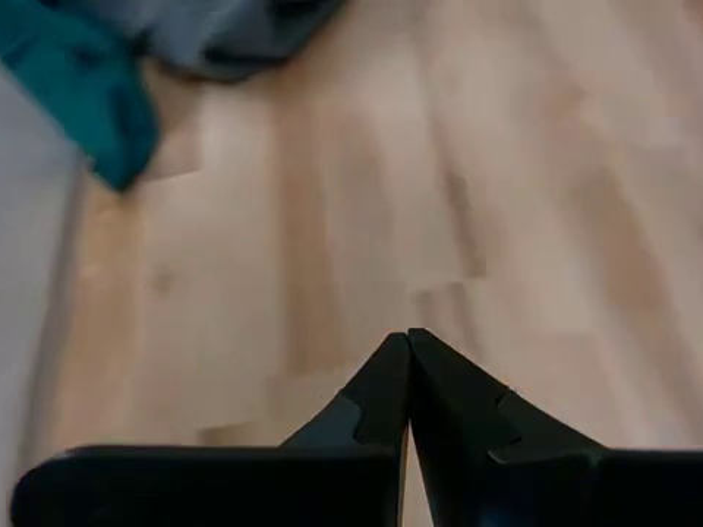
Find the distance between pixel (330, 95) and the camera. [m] About 0.349 m
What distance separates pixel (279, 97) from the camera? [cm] About 35.9 cm
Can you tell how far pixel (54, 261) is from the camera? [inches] About 12.8 in
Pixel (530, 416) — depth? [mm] About 64 mm
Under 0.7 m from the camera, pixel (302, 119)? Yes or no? Yes
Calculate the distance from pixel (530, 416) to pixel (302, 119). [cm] About 31.3 cm
